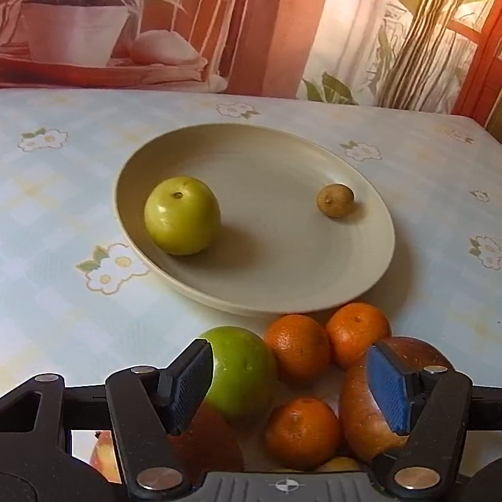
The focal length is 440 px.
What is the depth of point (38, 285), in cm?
22.8
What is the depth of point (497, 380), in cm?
26.4
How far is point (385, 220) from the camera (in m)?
0.318
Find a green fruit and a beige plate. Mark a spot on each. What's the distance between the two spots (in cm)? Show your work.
Green fruit: at (247, 374), depth ≈ 18.3 cm
Beige plate: at (297, 272), depth ≈ 28.6 cm
Gap across the image ≈ 4.5 cm
Depth gap = 28.6 - 18.3 = 10.3 cm
Straight-line distance = √(gap across the image² + depth gap²) = √(4.5² + 10.3²) = 11.2 cm
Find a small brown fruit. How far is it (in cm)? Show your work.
Position in the image: (335, 200)
Edges: (316, 201), (354, 201)
Span in pixels = 354 - 316 = 38 px
Actual span ≈ 2.9 cm
Depth = focal length × actual span / span in pixels = 440 × 2.9 / 38 = 33.6 cm
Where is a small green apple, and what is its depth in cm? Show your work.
Position in the image: (181, 215)
Edges: (176, 176), (187, 255)
Span in pixels = √((187 - 176)² + (255 - 176)²) = 80 px
Actual span ≈ 4.7 cm
Depth = focal length × actual span / span in pixels = 440 × 4.7 / 80 = 25.9 cm
